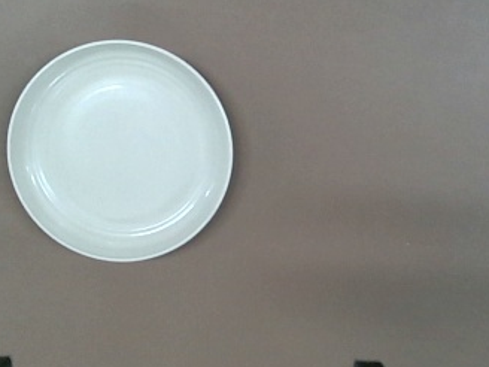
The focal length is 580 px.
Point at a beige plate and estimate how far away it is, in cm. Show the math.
Pixel: (120, 148)
Edge pixels: (6, 151), (233, 151)
Span in pixels = 233 - 6 = 227 px
Real span ~ 20.1 cm
Distance = focal length * real span / span in pixels = 580 * 20.1 / 227 = 51.4 cm
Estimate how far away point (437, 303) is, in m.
0.564
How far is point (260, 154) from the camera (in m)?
0.537
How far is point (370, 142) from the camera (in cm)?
53.7
